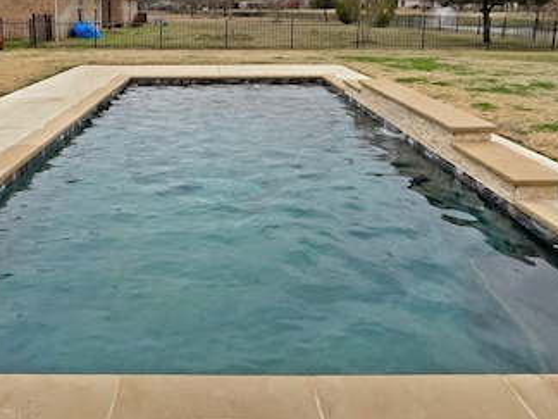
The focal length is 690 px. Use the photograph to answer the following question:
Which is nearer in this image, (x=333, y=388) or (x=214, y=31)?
(x=333, y=388)

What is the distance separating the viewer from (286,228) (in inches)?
244

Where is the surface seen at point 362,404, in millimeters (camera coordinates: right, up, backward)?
(331, -786, -2850)

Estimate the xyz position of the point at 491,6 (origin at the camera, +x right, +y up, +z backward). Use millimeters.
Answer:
(8005, 7728, -27464)

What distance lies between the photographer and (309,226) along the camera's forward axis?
20.6 feet

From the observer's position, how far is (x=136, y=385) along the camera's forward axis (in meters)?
2.90

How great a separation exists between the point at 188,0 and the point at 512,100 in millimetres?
62640

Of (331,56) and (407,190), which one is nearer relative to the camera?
(407,190)

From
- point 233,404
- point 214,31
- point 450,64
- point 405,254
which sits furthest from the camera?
point 214,31

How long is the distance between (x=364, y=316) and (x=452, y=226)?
2.05m

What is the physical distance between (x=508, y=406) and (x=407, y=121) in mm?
7362

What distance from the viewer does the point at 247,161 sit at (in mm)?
8493

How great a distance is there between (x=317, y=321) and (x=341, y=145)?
523cm

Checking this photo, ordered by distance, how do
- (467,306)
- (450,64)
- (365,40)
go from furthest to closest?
(365,40)
(450,64)
(467,306)

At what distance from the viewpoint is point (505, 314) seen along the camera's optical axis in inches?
184

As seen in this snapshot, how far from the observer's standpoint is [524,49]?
86.3ft

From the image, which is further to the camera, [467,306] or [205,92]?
[205,92]

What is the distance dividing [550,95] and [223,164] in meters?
7.41

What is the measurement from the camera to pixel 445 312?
15.4 ft

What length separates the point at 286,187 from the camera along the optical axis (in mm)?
7413

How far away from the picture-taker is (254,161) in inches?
334

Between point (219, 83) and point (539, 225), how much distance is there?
10.8 m

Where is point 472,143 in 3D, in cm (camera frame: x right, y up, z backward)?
(207, 71, -778)
